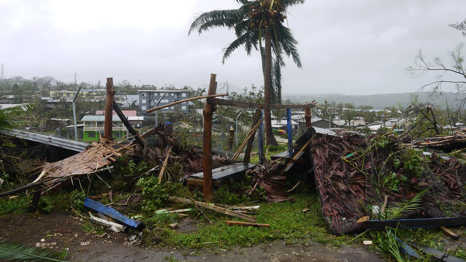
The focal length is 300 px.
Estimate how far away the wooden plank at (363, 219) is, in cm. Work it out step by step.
Edges: (356, 221), (369, 218)
Actual span ≈ 19.1 cm
Span in pixels = √((369 − 356)² + (221 − 218)²) = 13 px
Distance = focal length × actual span / span in pixels = 300 × 19.1 / 13 = 440.8 cm
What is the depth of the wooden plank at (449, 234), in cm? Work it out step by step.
Edges: (440, 227), (458, 239)
Actual span ≈ 31.2 cm
Span in pixels = √((458 − 440)² + (239 − 227)²) = 22 px
Distance = focal length × actual span / span in pixels = 300 × 31.2 / 22 = 425.5 cm
